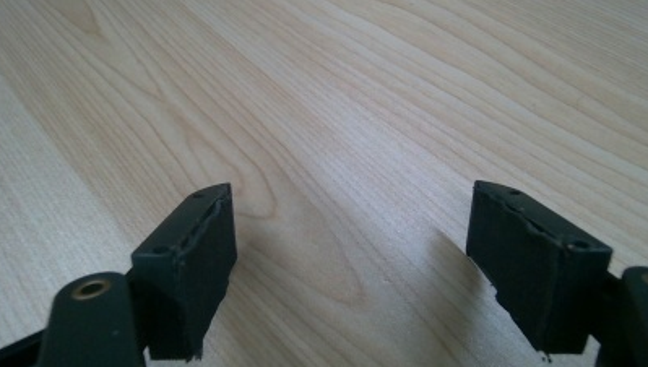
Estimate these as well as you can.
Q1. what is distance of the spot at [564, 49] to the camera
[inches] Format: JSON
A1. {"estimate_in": 6.1}

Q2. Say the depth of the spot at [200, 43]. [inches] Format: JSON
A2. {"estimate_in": 5.9}

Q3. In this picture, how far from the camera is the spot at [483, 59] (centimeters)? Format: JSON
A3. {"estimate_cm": 15.1}

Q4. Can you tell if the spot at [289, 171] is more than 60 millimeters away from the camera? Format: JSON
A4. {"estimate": true}

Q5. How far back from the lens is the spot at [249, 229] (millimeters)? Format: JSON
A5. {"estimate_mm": 110}

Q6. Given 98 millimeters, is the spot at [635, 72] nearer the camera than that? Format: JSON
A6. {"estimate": false}

